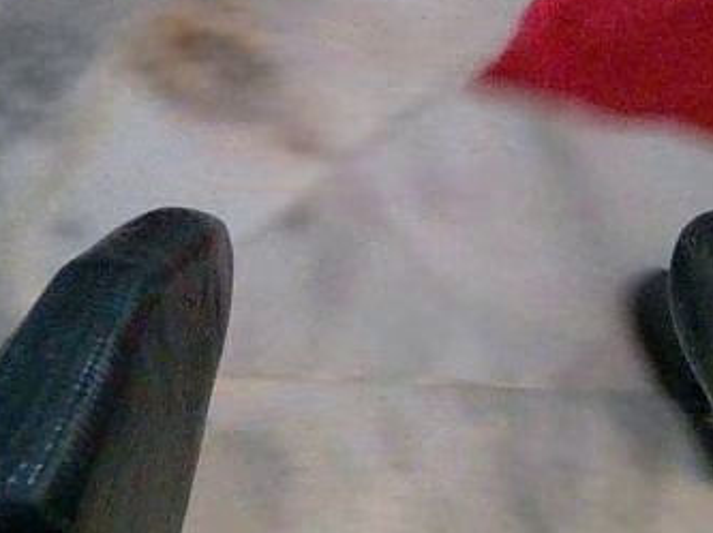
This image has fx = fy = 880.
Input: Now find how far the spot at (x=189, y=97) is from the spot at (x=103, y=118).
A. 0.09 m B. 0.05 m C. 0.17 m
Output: A
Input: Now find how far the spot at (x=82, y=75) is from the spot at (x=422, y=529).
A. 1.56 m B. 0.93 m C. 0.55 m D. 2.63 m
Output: C
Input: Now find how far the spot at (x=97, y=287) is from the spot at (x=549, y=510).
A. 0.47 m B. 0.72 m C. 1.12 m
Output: B
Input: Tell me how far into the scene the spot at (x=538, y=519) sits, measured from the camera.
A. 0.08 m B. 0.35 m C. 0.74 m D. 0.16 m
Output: C
